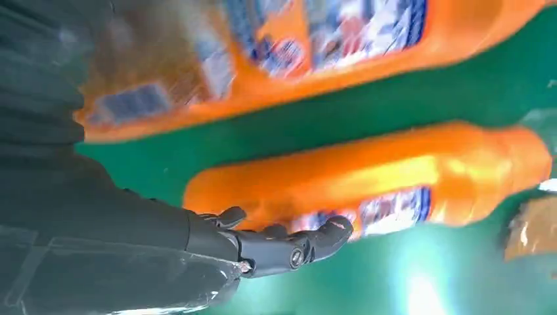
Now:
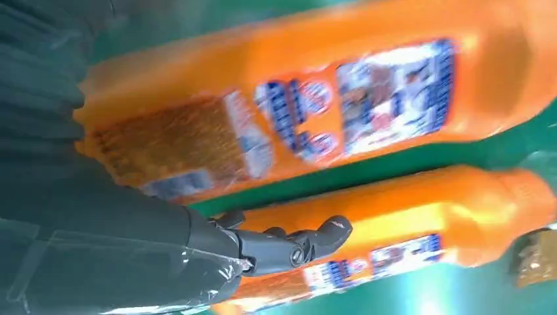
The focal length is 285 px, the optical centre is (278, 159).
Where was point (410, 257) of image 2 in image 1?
[399, 213]
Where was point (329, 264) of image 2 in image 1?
[318, 214]
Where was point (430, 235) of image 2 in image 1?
[421, 189]
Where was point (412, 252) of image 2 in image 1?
[401, 207]
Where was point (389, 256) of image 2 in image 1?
[378, 210]
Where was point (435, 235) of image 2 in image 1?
[427, 189]
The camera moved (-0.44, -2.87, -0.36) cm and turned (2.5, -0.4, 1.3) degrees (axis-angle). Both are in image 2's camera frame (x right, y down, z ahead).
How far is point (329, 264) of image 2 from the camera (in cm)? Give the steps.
Match in image 1: (318, 214)
Lens distortion: small
Corrected for the turn = (318, 214) rotated by (-2.5, 0.4, -1.3) degrees = (322, 226)
Parallax in y = 226 - 264 = -38 px
Pixels from centre = 226 - 159 = 67 px
Depth = (focal length × move down - pixels from centre × move ahead) / parallax = (285 × (-2.87) - 67 × (-0.36)) / (-38) = (-817.95 - (-24.12)) / (-38) = -793.83 / (-38) = 20.9 cm
